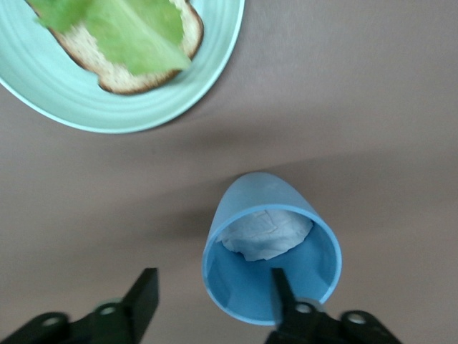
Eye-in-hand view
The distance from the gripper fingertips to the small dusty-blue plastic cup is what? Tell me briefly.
Close to 3.4 centimeters.

